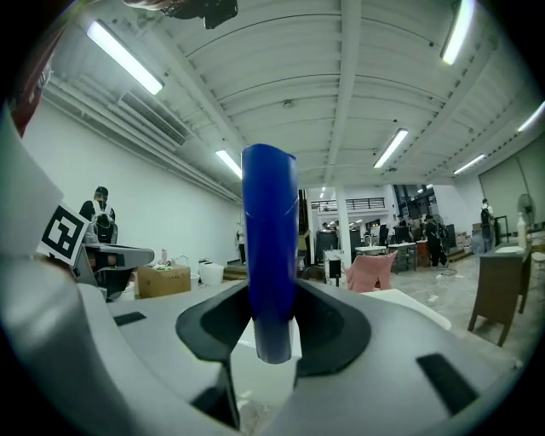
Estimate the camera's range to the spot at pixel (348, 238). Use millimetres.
It's about 3139 millimetres away.
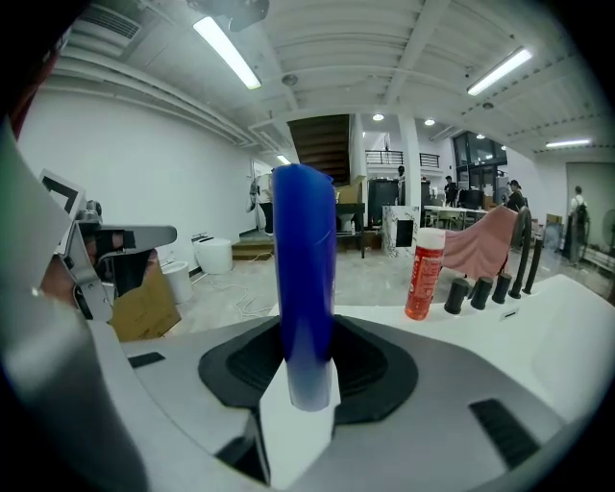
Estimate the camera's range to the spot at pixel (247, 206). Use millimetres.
It's about 3587 millimetres away.
